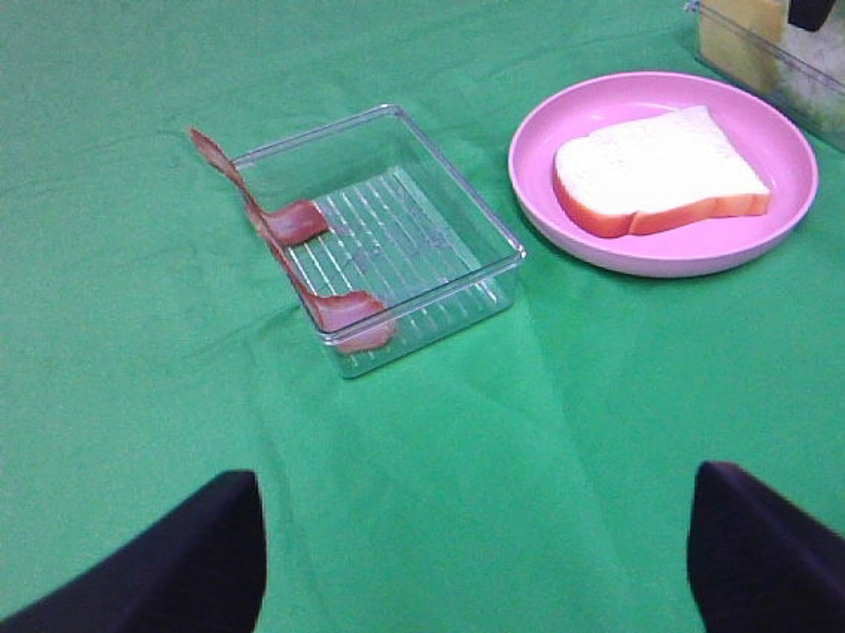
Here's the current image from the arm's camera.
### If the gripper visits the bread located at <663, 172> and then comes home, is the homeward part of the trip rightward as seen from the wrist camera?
no

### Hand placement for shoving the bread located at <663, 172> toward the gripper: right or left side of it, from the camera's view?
right

